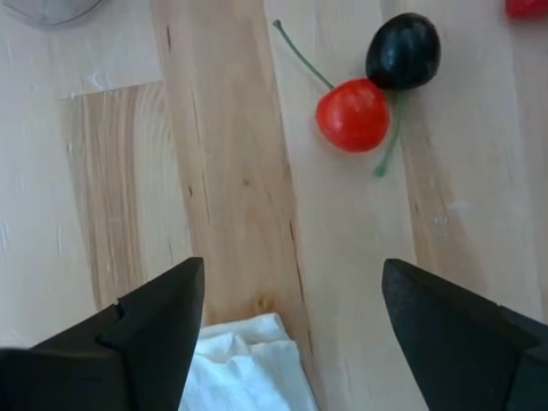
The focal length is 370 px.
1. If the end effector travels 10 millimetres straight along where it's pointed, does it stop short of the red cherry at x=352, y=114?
Yes
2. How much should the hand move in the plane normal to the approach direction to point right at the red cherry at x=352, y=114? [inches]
Right 0.8 inches, up 1.7 inches
